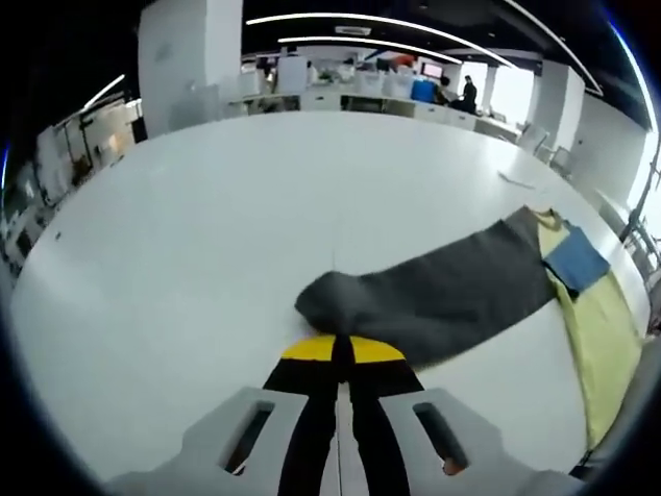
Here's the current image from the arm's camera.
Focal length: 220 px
Distance of the spot at (193, 94) from camera < 3000 mm?
Yes
Distance of the table near (206, 239) from camera < 500 mm?
Yes
Distance of the grey sleeve near (436, 296) from camera < 300 mm?
Yes
